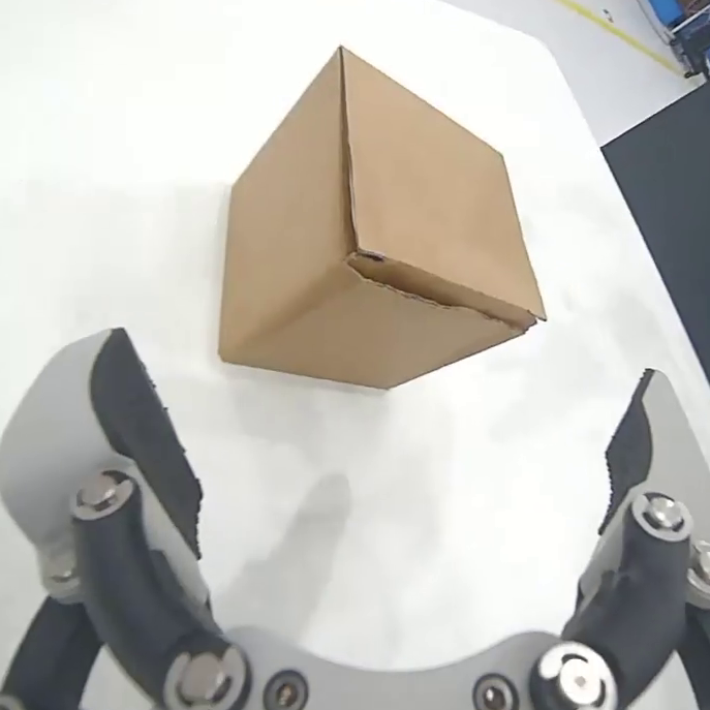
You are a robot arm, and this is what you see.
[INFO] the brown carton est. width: 4.6 in.
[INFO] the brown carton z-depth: 5.2 in.
